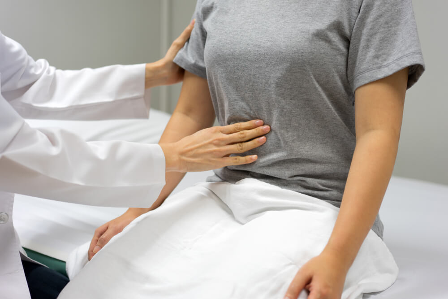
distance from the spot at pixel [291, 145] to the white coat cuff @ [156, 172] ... 0.27 m
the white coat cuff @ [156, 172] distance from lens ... 1.33 m
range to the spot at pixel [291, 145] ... 1.33 m
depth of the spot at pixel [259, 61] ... 1.33 m
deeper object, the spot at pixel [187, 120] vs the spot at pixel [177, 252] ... the spot at pixel [187, 120]
